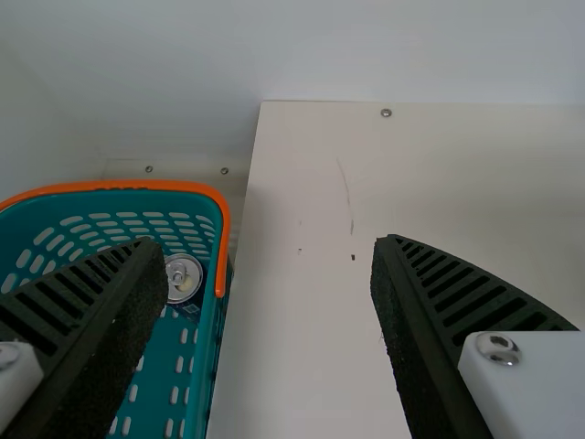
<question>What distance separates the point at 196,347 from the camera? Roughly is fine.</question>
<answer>11 in, roughly.</answer>
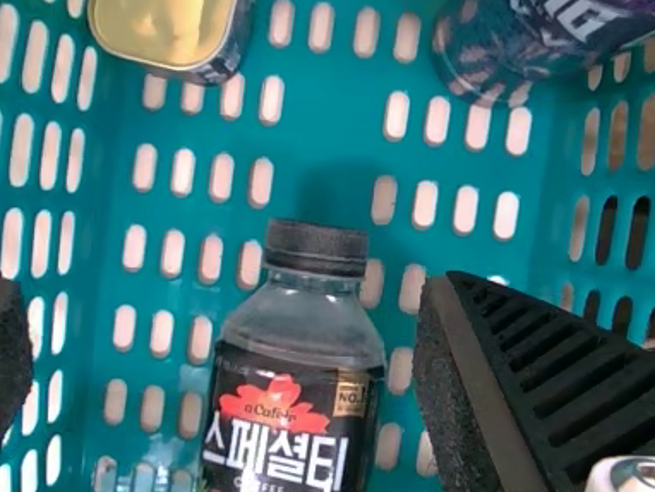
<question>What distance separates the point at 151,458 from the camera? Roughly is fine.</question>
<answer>12 in, roughly.</answer>
